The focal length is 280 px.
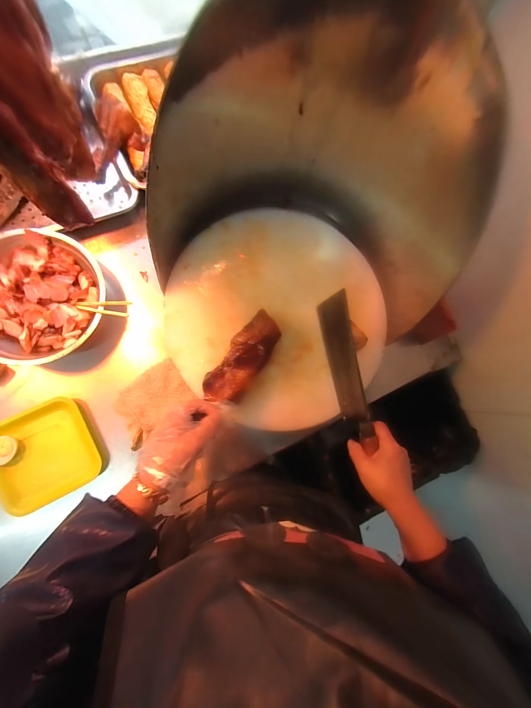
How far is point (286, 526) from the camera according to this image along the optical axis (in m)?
0.26

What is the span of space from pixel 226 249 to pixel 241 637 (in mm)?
516

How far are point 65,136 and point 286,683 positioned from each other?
15.46 inches

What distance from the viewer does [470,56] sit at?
29.2 centimetres

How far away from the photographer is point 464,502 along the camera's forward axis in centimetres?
108.9

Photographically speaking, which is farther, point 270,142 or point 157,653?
point 270,142

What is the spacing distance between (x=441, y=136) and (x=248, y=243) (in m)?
0.32

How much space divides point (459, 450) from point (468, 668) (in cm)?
64.8

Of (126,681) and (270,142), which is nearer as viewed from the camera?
(126,681)

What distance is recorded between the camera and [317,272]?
544mm

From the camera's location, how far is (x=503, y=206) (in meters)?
0.47

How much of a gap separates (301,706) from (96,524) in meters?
0.23

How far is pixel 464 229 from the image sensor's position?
14.72 inches

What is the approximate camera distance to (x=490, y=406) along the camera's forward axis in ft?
2.40

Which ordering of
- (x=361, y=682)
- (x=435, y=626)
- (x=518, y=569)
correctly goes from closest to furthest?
(x=361, y=682) < (x=435, y=626) < (x=518, y=569)

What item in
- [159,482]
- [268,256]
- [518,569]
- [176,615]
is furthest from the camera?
[518,569]

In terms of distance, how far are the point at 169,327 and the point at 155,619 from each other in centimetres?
40.2

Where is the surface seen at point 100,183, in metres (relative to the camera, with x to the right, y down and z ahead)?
(-0.312, -0.322, 0.537)

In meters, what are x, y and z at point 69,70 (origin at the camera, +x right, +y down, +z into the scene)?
(-0.364, -0.527, 0.528)

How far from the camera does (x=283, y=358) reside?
53.0 cm

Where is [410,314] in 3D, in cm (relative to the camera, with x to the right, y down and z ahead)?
(25.1, -6.9, 49.3)

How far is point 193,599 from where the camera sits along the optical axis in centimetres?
18.0

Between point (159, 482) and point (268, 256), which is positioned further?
point (268, 256)
